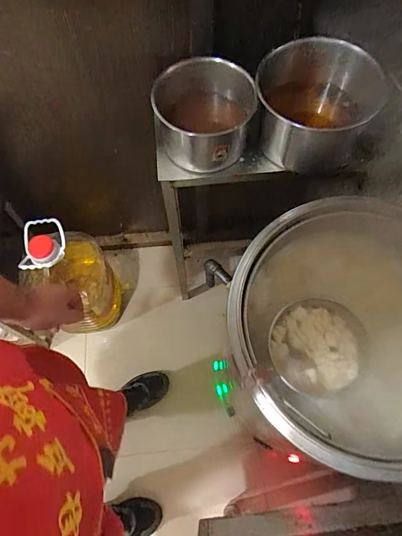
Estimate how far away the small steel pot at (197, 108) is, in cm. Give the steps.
Edge pixels: (204, 57), (204, 174)
Real size ≈ 23.4 cm
Size in the image = 174 − 57 = 117 px
Focal length ≈ 380 px
Distance = focal length × real size / size in the image = 380 × 23.4 / 117 = 76.0 cm
